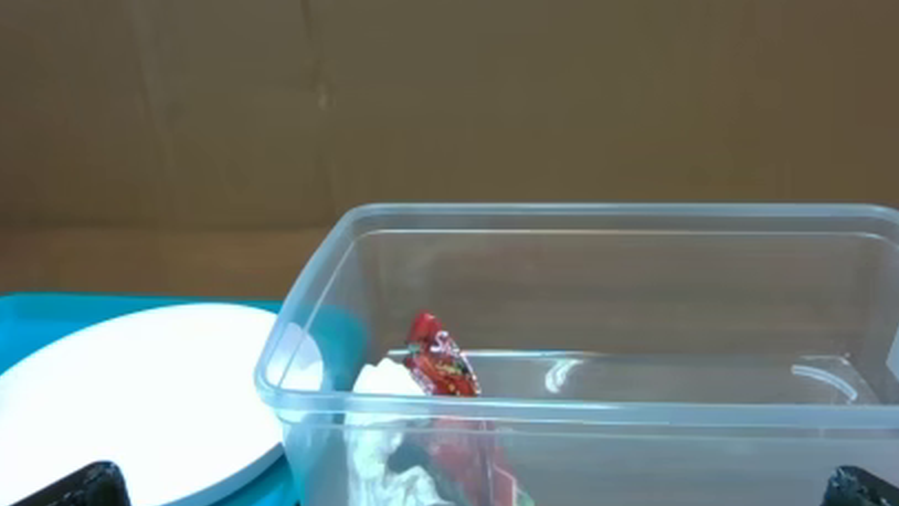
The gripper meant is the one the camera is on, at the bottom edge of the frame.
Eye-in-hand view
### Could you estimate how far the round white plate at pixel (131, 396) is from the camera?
41.1 centimetres.

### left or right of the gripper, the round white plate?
Left.

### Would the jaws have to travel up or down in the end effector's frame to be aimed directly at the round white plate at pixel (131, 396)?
Down.

